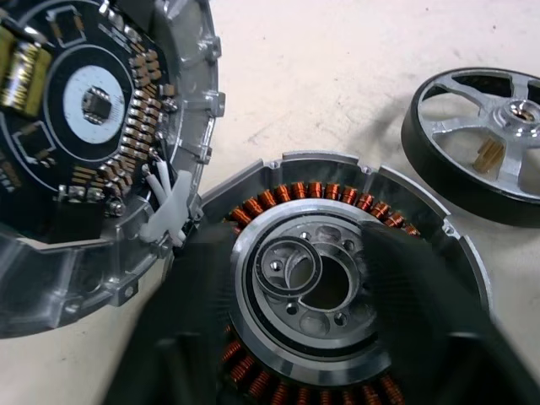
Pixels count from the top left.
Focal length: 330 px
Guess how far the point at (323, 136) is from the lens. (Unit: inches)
7.0 in

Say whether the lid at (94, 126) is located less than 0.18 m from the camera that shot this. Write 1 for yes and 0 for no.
1

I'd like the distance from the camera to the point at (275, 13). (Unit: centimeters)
25.9 cm

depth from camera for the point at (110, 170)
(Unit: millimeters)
79 mm

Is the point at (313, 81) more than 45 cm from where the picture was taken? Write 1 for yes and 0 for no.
0

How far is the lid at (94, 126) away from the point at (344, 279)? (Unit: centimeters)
8.2 cm

